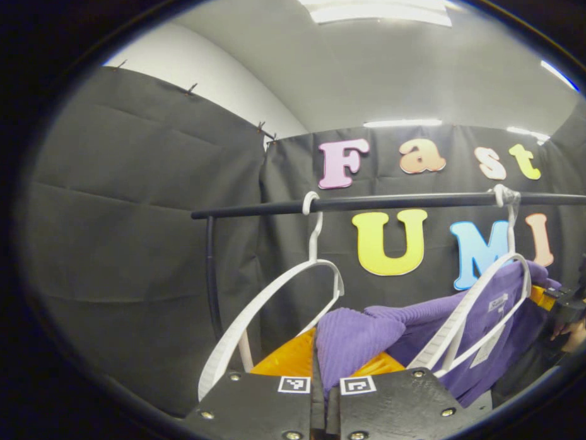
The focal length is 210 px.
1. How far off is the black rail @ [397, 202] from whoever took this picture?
19.7 cm
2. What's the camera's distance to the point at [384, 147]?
96.3 cm
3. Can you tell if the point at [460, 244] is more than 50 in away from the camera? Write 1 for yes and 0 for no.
0
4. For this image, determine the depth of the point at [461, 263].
55.8 cm
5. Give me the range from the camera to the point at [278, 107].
198.0 cm
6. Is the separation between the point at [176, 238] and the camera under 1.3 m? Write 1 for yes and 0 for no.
1
